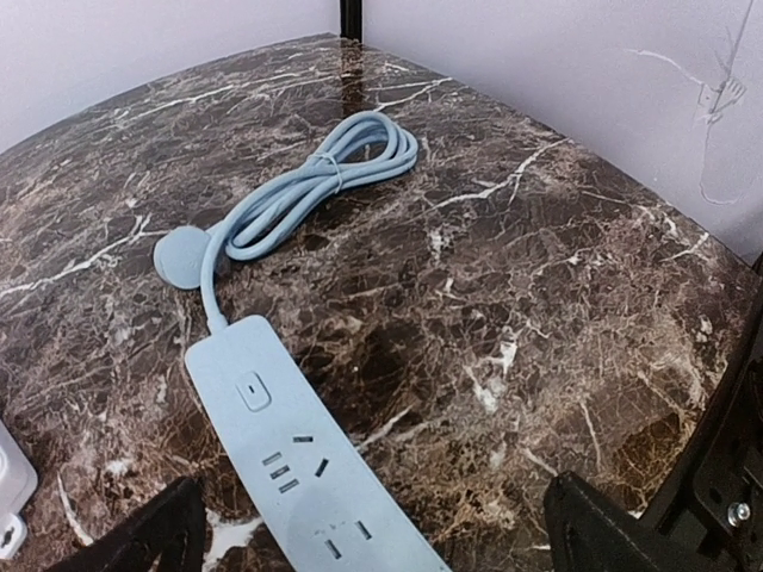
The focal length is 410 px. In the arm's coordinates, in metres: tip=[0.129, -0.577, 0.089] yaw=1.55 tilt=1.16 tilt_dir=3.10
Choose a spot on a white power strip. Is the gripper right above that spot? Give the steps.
White power strip: at (324, 505)
Spot straight below the gripper: (375, 529)
Gap right in the picture ~ -0.018 m
Gap up in the picture ~ 0.009 m
Picture right, in the arm's axes = (cos(yaw), sin(yaw)) = (cos(1.55), sin(1.55)) = (0.021, 1.000)
Picture up, in the arm's axes = (-sin(yaw), cos(yaw)) = (-1.000, 0.021)
Move = gap right * picture right + gap up * picture up = -0.018 * (0.021, 1.000) + 0.009 * (-1.000, 0.021) = (-0.009, -0.018) m
Target = tip + move = (0.129, -0.577) + (-0.009, -0.018) = (0.120, -0.595) m
Length of the move = sqrt((-0.009)**2 + (-0.018)**2) = 0.02012 m
Lined up (within 0.02 m)? 0.02012 >= 0.02, so no
